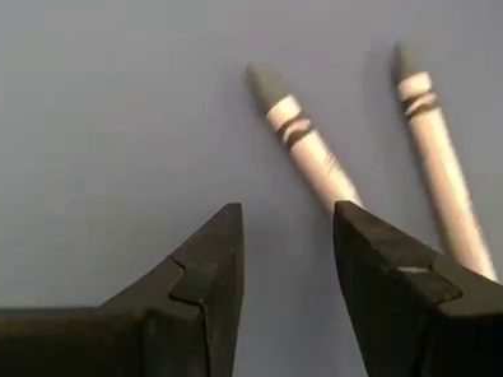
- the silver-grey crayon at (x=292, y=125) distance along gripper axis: 0.019 m
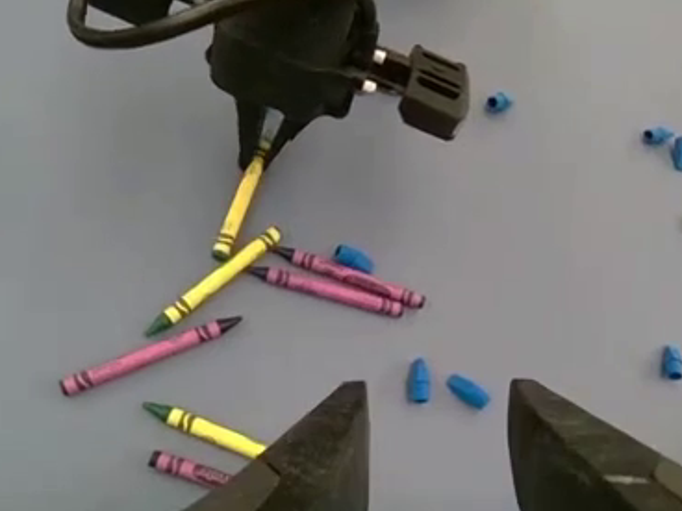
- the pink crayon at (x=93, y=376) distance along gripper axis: 0.167 m
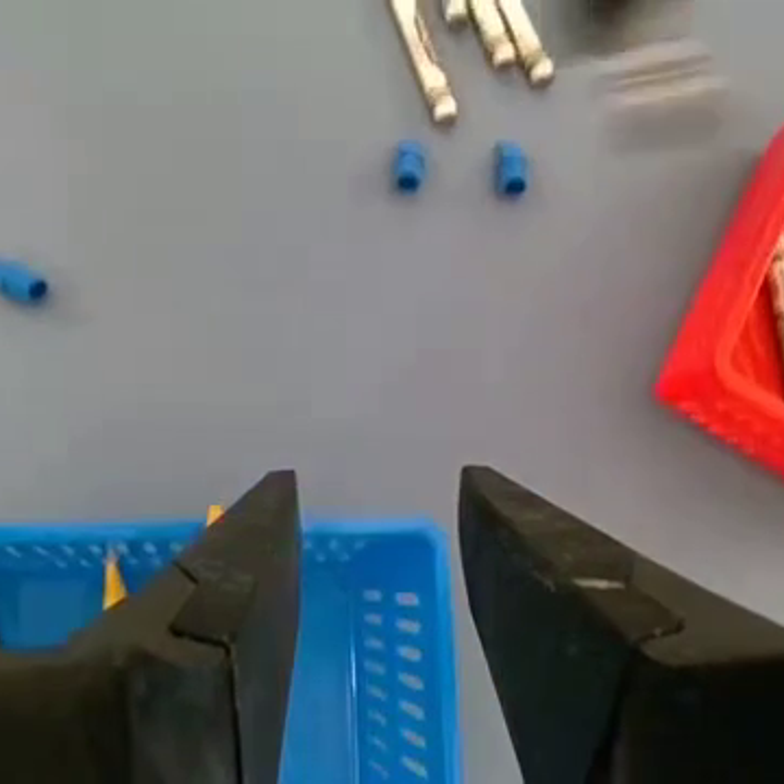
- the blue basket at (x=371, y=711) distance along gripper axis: 0.068 m
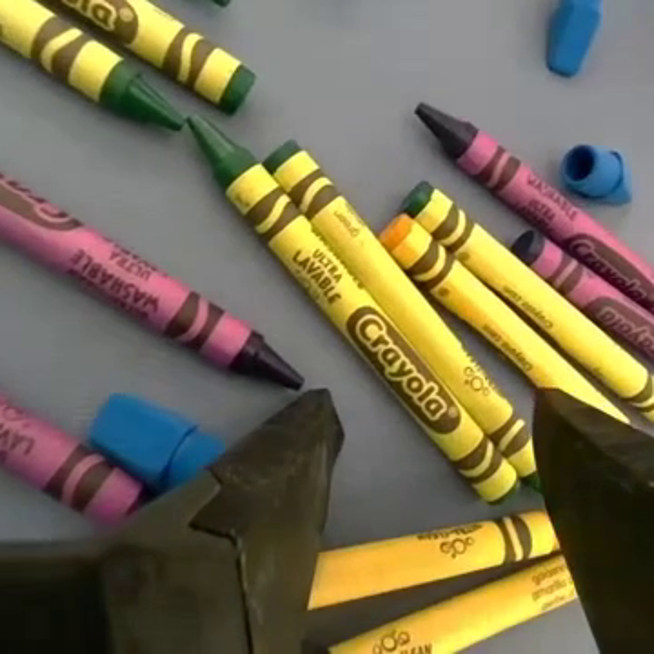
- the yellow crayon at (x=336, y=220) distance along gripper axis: 0.013 m
